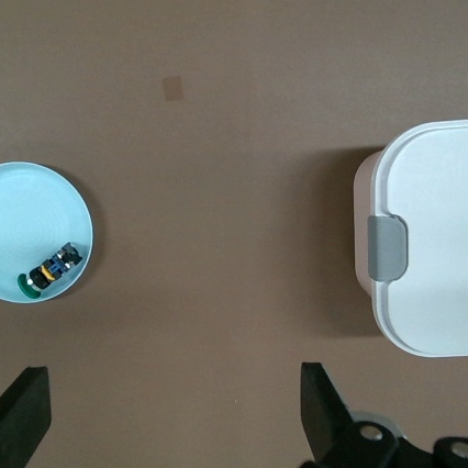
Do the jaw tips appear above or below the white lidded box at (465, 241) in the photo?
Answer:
below
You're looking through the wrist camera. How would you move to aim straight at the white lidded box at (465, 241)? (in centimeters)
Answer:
26.4 cm to the right, 1.1 cm up
